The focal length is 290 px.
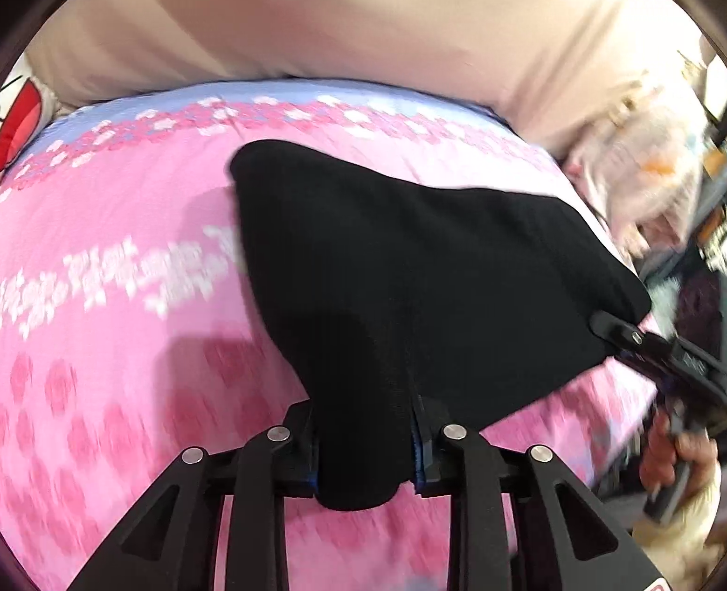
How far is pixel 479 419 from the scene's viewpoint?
0.156 metres

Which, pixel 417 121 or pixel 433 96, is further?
pixel 433 96

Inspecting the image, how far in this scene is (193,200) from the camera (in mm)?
215

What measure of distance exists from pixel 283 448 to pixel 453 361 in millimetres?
121

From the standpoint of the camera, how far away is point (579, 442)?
0.180 metres

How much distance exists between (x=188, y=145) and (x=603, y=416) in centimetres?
54.7

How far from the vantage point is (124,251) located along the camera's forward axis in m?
0.170

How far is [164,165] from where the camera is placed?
0.232 meters

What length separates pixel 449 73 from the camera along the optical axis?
41.2cm

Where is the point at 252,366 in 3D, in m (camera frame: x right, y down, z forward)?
(-0.066, 0.042, 0.159)

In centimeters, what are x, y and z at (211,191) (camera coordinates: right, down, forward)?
(-13.9, -9.6, 22.6)

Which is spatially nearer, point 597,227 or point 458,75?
point 458,75

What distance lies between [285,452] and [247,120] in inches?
15.59

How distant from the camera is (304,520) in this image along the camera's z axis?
116 millimetres

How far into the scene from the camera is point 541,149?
60.2 centimetres

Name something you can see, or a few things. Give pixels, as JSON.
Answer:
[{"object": "pink bed", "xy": [111, 274]}, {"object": "folded black pants", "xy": [414, 283]}]

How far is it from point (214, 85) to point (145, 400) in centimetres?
50.9

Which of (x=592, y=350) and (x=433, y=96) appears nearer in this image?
(x=592, y=350)
